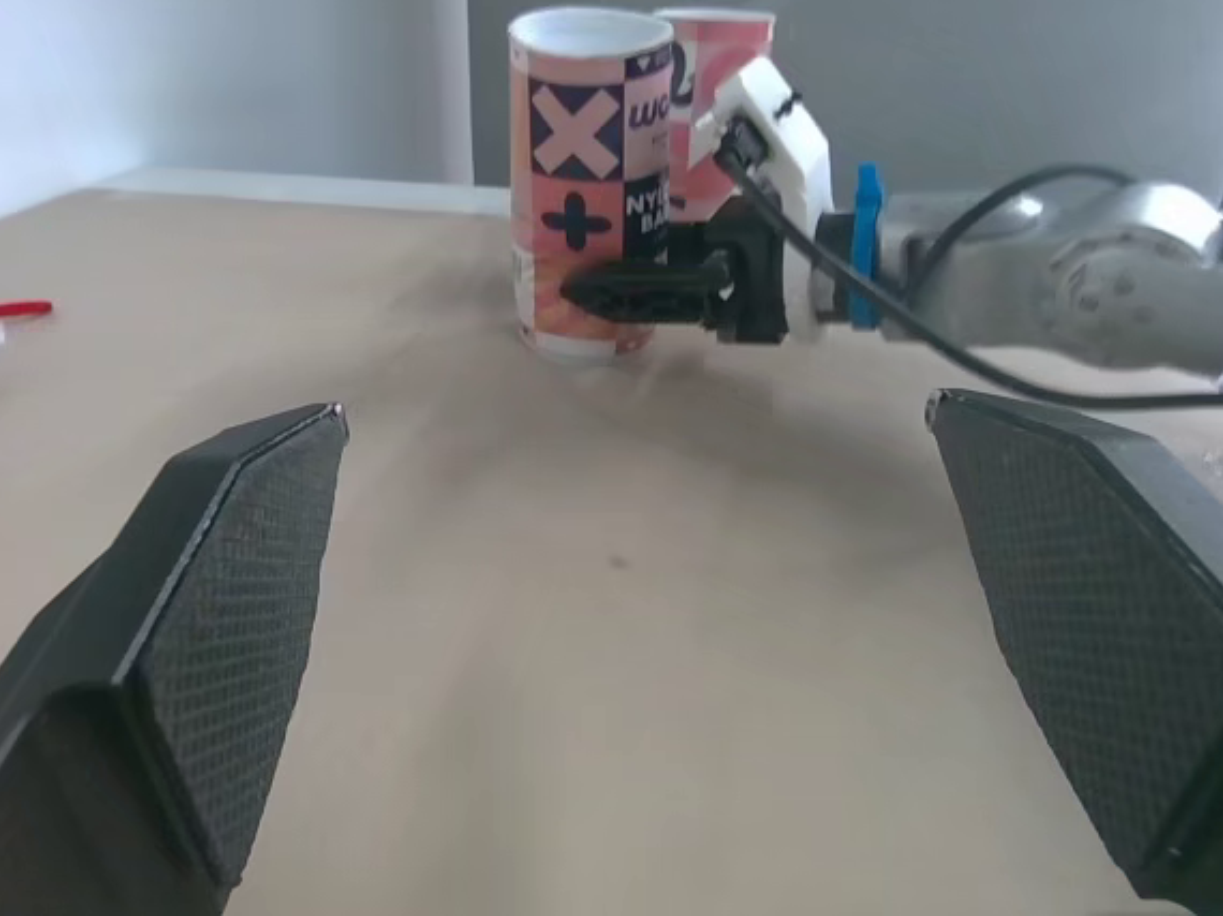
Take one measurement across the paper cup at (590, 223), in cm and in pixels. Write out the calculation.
True size ≈ 14.9 cm
Edges: (590, 9), (590, 359)
Size in the image = 359 − 9 = 350 px
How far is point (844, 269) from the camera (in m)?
0.311
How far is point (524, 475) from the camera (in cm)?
31.2
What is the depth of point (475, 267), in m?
0.510
